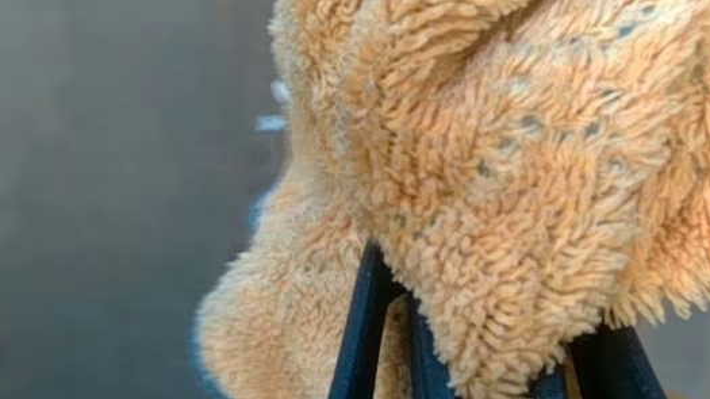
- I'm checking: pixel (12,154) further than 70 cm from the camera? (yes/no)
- No.
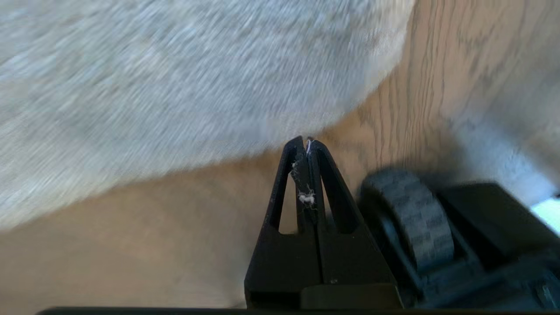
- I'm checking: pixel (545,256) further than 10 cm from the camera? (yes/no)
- Yes.
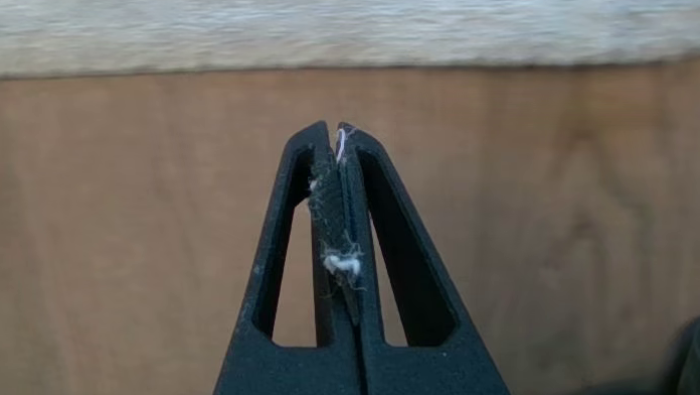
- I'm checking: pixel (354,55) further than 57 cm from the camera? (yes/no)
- No.
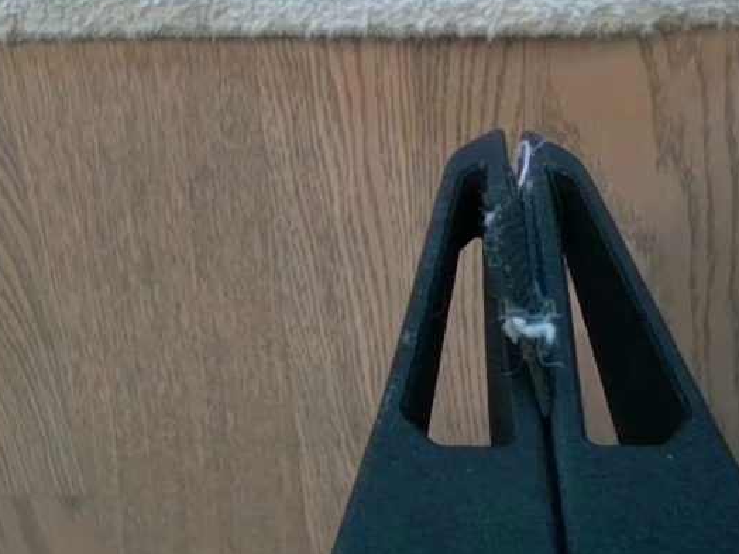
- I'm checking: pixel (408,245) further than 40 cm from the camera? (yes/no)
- Yes.
